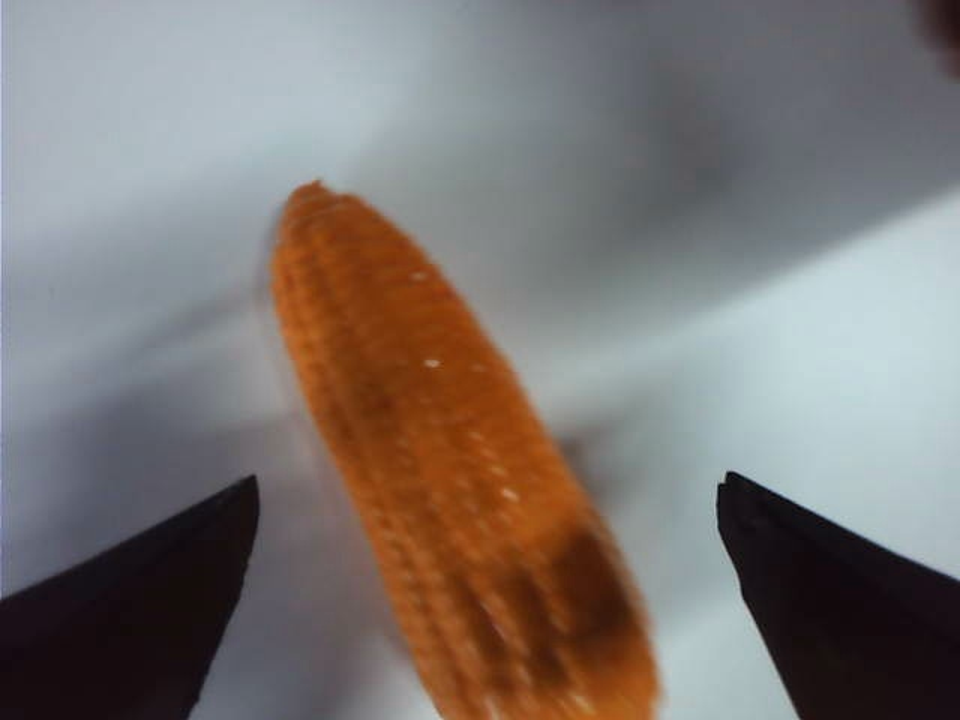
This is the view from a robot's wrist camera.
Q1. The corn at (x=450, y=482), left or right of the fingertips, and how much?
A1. left 0.7 centimetres

